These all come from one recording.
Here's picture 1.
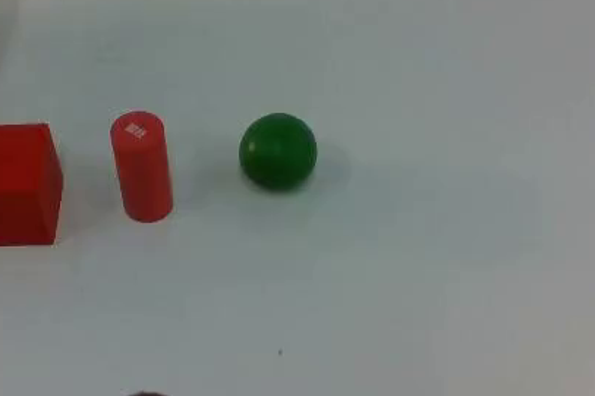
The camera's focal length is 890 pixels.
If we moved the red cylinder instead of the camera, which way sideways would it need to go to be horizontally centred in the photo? right
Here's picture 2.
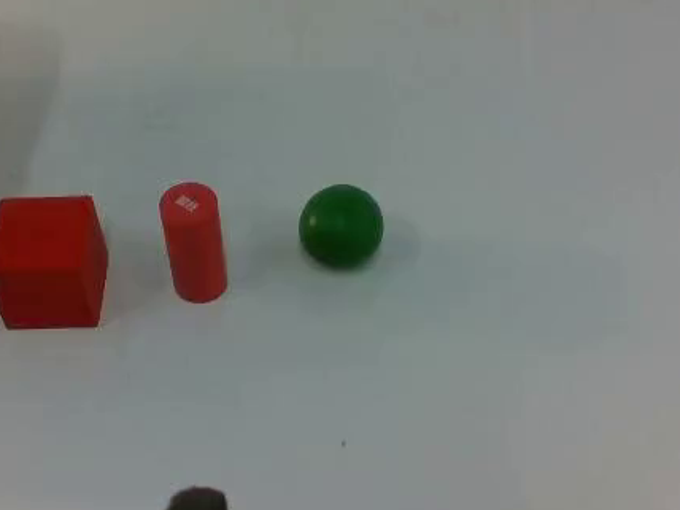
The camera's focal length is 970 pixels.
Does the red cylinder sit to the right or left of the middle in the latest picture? left
